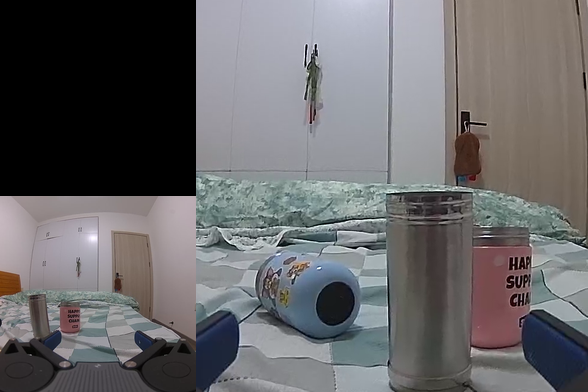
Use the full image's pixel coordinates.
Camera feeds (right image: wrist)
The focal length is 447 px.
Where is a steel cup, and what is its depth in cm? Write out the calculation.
Location: (430, 293)
Opposite edges: (387, 294), (471, 294)
Size in the image = 471 - 387 = 84 px
Actual size ≈ 6.0 cm
Distance = focal length × actual size / size in the image = 447 × 6.0 / 84 = 31.9 cm
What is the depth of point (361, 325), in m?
0.47
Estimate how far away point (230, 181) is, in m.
1.36
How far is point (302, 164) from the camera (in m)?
2.35
